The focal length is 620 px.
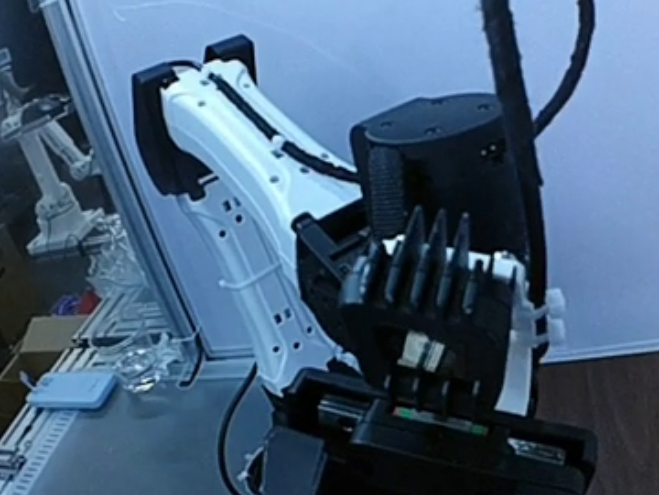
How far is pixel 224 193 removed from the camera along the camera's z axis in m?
0.483

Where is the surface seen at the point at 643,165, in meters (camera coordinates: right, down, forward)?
(0.333, -0.090, 0.601)

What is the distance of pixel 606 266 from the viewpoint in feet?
2.184

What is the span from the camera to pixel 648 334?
27.34 inches

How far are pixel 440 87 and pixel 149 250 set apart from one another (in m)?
0.416

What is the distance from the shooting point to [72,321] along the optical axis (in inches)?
70.87

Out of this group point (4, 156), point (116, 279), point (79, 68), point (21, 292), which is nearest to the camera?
point (79, 68)

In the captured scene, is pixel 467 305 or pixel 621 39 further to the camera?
pixel 621 39

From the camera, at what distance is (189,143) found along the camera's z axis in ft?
1.409

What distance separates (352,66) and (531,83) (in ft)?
0.598

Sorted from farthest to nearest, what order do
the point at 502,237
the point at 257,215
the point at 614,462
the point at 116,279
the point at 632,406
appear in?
the point at 116,279 → the point at 632,406 → the point at 614,462 → the point at 257,215 → the point at 502,237

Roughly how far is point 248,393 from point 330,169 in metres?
0.504

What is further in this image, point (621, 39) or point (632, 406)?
point (632, 406)

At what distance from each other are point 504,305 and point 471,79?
0.524 m

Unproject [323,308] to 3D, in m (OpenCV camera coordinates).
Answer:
(-0.003, 0.031, 0.317)

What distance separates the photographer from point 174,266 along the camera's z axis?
31.49 inches

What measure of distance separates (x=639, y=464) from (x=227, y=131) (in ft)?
1.591

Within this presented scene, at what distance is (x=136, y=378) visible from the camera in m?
0.845

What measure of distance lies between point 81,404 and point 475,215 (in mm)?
774

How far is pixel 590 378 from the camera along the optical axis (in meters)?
0.648

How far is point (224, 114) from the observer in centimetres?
38.5

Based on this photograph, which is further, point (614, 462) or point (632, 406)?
point (632, 406)

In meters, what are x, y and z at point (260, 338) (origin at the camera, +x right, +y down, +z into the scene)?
(-0.059, 0.076, 0.522)
